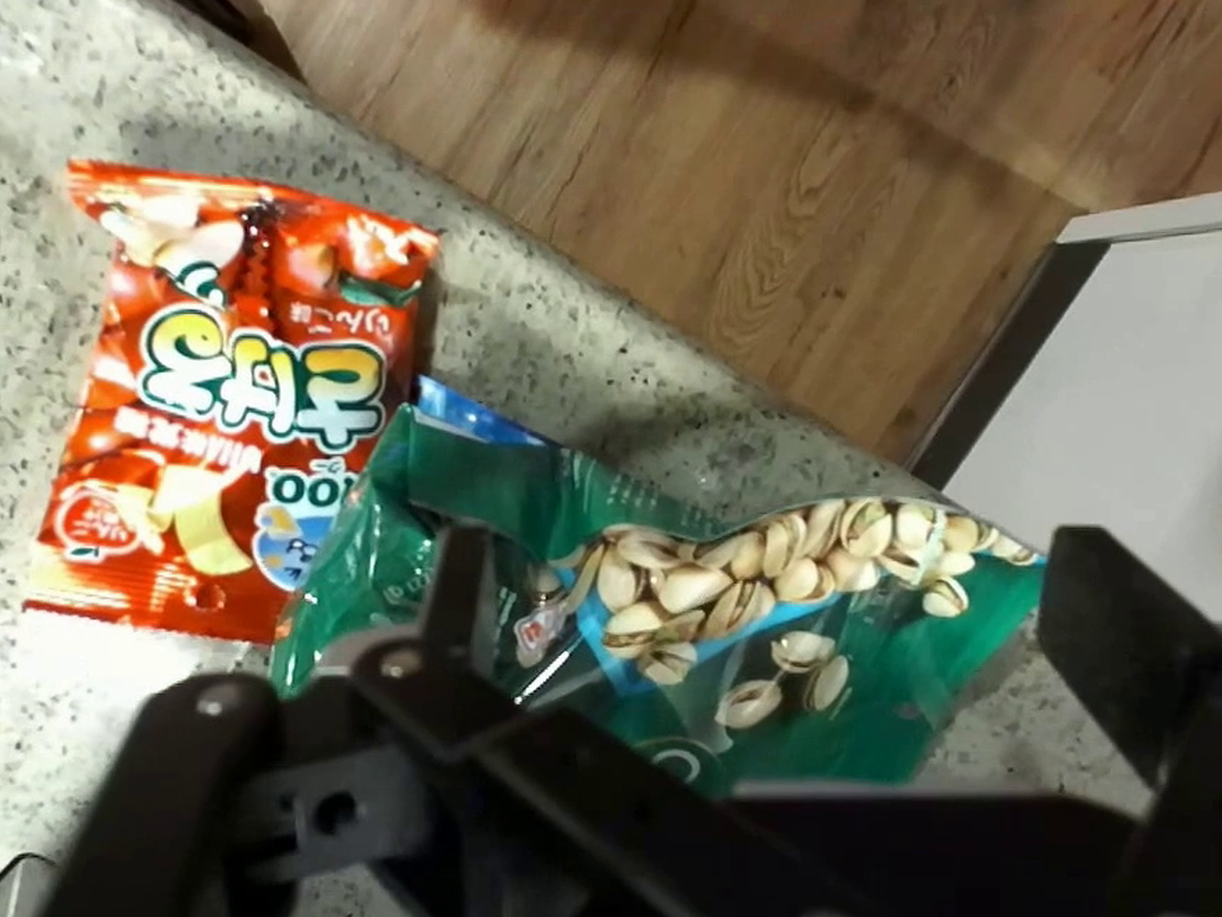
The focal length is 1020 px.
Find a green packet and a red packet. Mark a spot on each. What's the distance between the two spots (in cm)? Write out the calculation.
Green packet: at (765, 643), depth ≈ 28.7 cm
Red packet: at (247, 384), depth ≈ 29.6 cm
Offset across the image ≈ 16.6 cm
Depth offset = 29.6 - 28.7 = 0.9 cm
Straight-line distance = √(offset across the image² + depth offset²) = √(16.6² + 0.9²) = 16.6 cm
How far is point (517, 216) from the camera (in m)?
1.107
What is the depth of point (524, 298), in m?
0.311
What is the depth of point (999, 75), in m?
1.134
